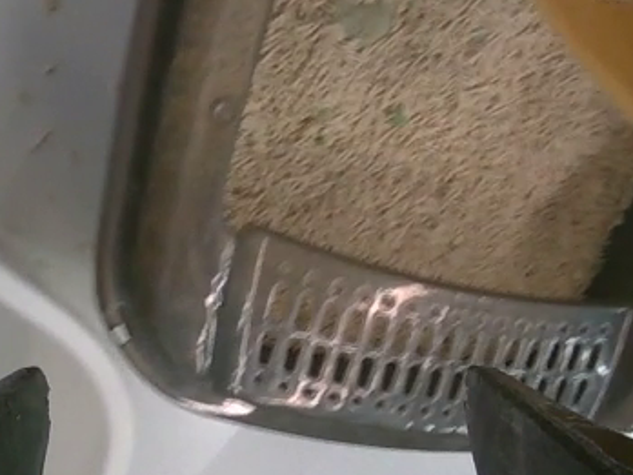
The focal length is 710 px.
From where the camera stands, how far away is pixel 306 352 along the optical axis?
0.244 m

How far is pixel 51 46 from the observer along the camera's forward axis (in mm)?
251

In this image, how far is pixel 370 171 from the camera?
0.292 m

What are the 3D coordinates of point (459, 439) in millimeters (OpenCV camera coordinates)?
(57, 82, 285)

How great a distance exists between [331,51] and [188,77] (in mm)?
85

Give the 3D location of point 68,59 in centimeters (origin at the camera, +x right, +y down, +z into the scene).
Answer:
(-9.0, -6.4, 25.4)

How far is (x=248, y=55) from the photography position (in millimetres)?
190

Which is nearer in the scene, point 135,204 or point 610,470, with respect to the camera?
point 610,470

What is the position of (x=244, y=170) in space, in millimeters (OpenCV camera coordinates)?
(-27, -24, 261)

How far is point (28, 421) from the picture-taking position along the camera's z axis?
12.9 centimetres

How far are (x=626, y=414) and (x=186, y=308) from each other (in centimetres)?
19.7

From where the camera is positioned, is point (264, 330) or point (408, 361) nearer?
point (264, 330)

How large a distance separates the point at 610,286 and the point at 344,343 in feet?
0.546

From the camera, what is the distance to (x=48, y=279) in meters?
0.276

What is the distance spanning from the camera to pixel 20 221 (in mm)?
267

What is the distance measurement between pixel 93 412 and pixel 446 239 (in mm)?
165

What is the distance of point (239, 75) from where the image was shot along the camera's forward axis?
0.192 meters

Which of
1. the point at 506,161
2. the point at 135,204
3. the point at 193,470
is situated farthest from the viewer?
the point at 193,470

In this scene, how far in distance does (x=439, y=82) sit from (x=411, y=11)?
3.1cm

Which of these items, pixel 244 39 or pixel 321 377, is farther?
pixel 321 377

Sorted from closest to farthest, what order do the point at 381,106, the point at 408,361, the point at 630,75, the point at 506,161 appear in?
the point at 630,75 < the point at 408,361 < the point at 381,106 < the point at 506,161

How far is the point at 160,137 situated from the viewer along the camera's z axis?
0.204m
